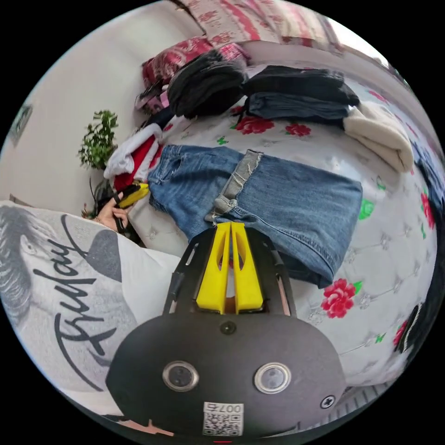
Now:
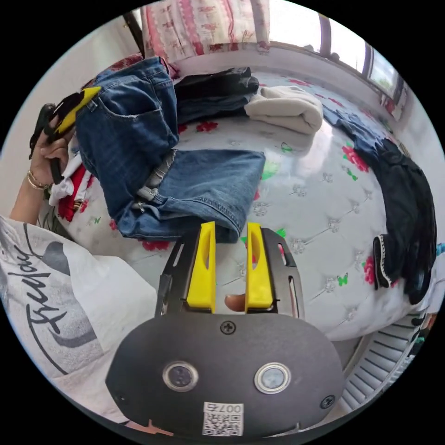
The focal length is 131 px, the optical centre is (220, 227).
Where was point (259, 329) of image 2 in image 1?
on the gripper
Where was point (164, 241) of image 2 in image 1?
hidden
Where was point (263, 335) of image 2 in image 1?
on the gripper
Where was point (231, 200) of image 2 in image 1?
[336, 248]
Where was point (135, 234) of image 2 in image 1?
hidden
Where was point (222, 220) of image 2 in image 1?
[325, 273]
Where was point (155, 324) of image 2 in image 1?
on the gripper
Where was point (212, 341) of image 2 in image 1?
on the gripper
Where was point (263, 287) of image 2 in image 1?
moved
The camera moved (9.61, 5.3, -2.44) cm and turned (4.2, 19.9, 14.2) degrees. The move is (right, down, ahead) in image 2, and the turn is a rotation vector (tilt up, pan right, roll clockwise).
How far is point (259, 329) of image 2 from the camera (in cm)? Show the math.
Same point in image 1: it moves with the camera, so can't triangulate
Depth by eye ≈ 4.2 cm
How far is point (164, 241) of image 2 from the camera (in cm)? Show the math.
Same point in image 1: hidden, so can't triangulate
Depth by eye ≈ 27.5 cm
